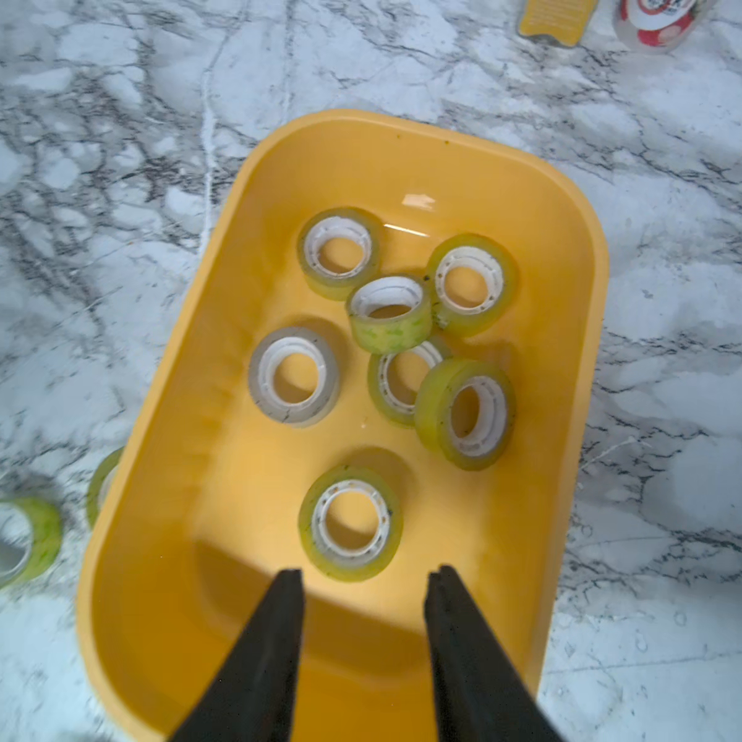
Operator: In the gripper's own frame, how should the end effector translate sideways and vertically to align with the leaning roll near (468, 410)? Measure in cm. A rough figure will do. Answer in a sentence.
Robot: It's 5 centimeters right and 3 centimeters down in the gripper's frame.
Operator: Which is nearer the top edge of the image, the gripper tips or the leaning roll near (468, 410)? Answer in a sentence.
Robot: The leaning roll near (468, 410) is closer to the top edge than the gripper tips.
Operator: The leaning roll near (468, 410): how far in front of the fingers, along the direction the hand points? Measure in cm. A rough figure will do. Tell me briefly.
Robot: 12 centimeters forward.
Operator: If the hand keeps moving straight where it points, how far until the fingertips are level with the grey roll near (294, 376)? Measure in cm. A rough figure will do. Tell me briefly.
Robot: Something like 14 centimeters.
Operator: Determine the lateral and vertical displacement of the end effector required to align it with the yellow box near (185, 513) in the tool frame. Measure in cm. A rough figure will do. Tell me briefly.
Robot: Shift 9 centimeters left and 7 centimeters down.
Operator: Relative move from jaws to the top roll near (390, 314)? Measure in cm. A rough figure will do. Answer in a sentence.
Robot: 1 centimeter right, 1 centimeter up and 15 centimeters forward to get there.
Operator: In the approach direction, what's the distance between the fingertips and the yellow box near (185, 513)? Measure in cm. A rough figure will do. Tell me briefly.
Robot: Approximately 9 centimeters.
